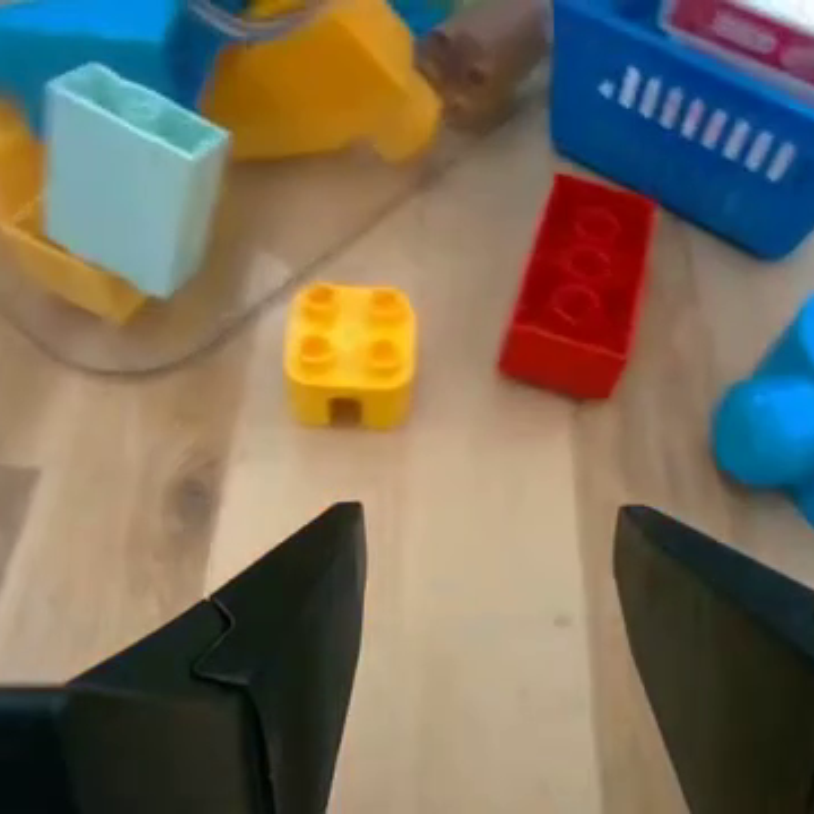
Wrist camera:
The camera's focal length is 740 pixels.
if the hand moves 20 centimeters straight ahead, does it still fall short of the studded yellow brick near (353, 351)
nope
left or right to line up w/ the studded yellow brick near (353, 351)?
Left, judging by the image.
